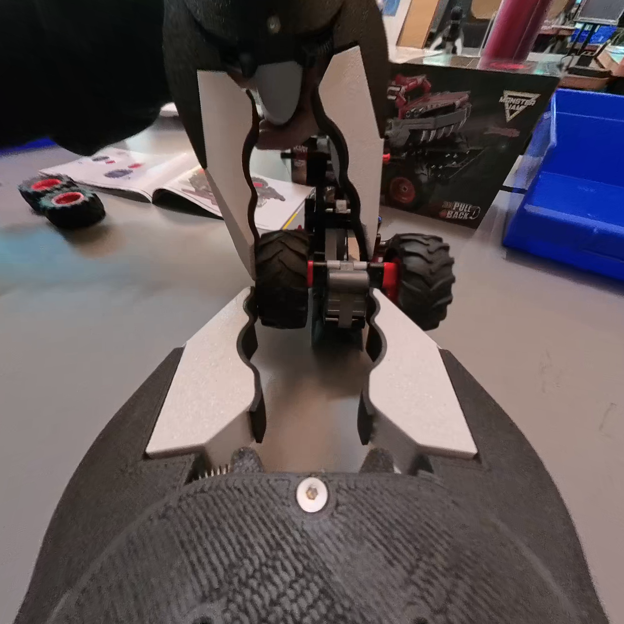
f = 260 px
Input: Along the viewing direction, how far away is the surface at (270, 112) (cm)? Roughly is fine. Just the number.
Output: 16
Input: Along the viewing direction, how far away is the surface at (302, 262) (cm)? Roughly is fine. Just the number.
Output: 13
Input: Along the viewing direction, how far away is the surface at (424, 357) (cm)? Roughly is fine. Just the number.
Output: 9
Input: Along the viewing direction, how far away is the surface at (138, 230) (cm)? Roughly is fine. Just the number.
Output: 31
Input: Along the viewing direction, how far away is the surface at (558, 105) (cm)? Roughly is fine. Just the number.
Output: 38
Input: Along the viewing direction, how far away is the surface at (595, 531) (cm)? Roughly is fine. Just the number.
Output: 14
